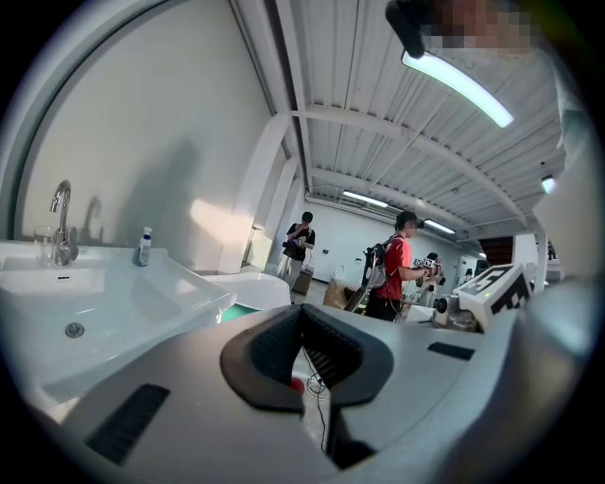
Looking at point [187, 124] and point [302, 146], the one further back is point [302, 146].
The 3D distance between point [339, 181] and point [277, 298] comes to nine feet.
Seen from the camera, point [333, 243] lies at a depth of twelve feet.
Looking through the camera, point [257, 283] is about five feet away.
Along the camera's viewing axis, point [339, 181] is ten feet out.
Point [277, 298] appears at a camera distance of four feet.
The camera is separated from point [227, 186] by four feet.
